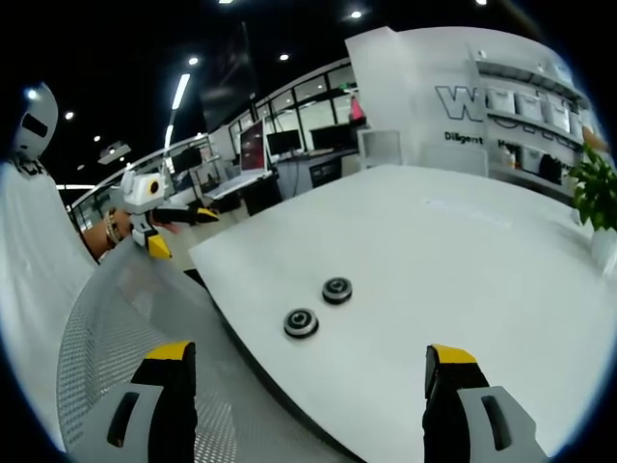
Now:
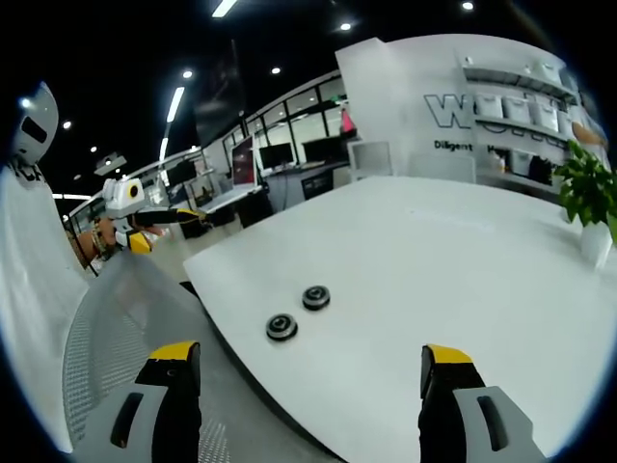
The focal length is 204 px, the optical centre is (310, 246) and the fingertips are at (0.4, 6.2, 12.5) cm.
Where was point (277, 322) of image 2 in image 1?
[296, 318]
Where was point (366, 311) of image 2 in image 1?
[390, 305]
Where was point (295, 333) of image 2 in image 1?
[315, 330]
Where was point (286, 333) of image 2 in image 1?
[307, 330]
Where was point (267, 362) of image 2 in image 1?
[285, 360]
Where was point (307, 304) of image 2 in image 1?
[327, 297]
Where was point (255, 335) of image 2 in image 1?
[272, 331]
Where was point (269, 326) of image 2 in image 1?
[287, 322]
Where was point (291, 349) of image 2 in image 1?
[311, 347]
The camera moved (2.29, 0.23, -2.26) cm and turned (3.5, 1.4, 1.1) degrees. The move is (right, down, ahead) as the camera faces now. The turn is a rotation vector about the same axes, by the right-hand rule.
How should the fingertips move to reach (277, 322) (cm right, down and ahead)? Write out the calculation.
In image 1: (296, 318)
Lens distortion: too large to triangulate
Depth by eye ~ 26.8 cm
Right of the camera ~ -4.7 cm
Down from the camera ~ 10.6 cm
From the fingertips = (right, down, depth) - fingertips = (-4.7, 10.6, 26.8) - (0.4, 6.2, 12.5) = (-5.1, 4.4, 14.3) cm
Would closing now pinch that exact spot? no
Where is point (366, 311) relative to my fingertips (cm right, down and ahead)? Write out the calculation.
In image 1: (390, 305)
Lens distortion: too large to triangulate
Depth by eye ~ 28.1 cm
Right of the camera ~ 8.2 cm
Down from the camera ~ 9.4 cm
From the fingertips = (right, down, depth) - fingertips = (8.2, 9.4, 28.1) - (0.4, 6.2, 12.5) = (7.8, 3.2, 15.6) cm
Would closing now pinch that exact spot? no
